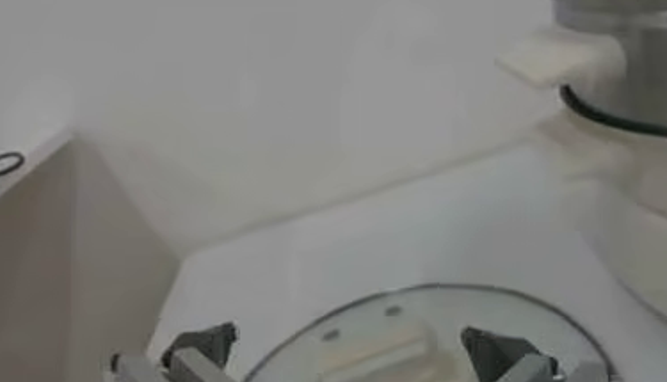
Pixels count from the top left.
<question>Which is nearest the camera out of the lid at 370,345 and the spot at 406,160? Answer in a sentence.</question>
<answer>I'd say the lid at 370,345.</answer>
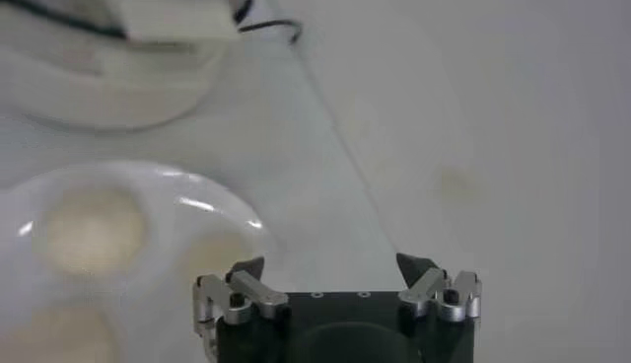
<question>Which is nearest the camera out of the spot at 456,186 and the baozi at 92,230? Answer in a sentence.</question>
<answer>I'd say the baozi at 92,230.</answer>
